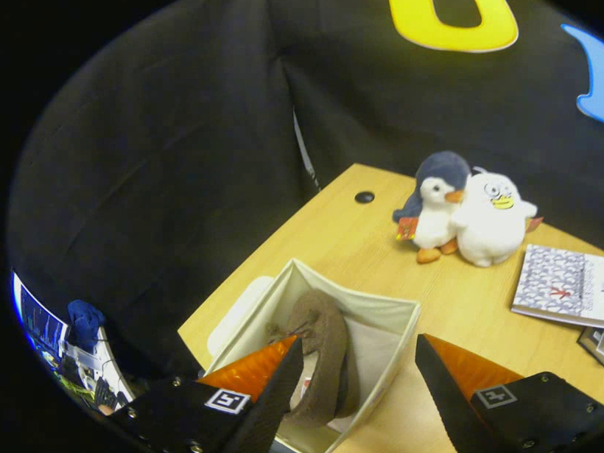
(1) the depth at the wooden table near [351, 238]? In millimeters, please.
Solution: 557 mm
(2) What's the camera's distance to the white bird near [493, 219]? In millimeters, please.
Solution: 312 mm
(3) Distance from the wooden table near [351, 238] to the white lid near [233, 319]? In millimeters, please.
Solution: 348 mm
